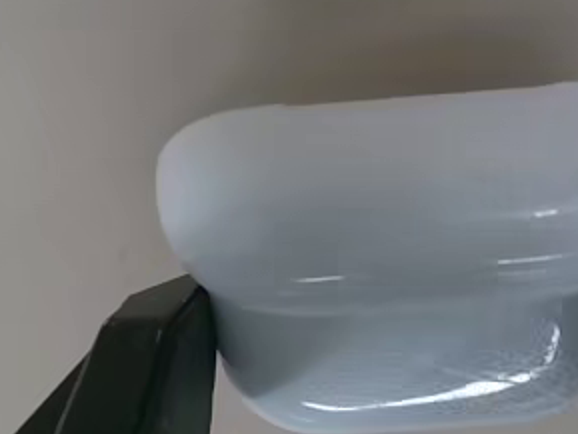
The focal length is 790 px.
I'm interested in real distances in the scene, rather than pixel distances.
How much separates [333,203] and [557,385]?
0.037 meters

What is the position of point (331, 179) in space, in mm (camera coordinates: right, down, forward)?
(4, -4, 80)

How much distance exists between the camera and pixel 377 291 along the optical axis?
83 millimetres

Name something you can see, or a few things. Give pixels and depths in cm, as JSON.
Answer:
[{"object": "white case", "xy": [423, 251], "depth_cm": 7.9}]

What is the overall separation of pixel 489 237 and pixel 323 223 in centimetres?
1.7

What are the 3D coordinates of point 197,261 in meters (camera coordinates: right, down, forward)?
(-0.010, 0.005, 0.084)

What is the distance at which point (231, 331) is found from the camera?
0.304 ft

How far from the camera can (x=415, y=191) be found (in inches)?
3.08

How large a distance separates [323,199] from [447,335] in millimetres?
23

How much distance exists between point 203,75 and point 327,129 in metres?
0.019

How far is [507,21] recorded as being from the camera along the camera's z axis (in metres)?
0.086

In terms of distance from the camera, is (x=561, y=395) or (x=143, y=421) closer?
(x=143, y=421)

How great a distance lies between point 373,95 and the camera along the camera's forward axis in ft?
0.299

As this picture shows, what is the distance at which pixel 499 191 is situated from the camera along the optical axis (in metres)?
0.078

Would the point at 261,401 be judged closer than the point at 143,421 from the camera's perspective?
No

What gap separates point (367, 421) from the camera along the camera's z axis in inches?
3.82

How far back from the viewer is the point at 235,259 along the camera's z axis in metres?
0.082
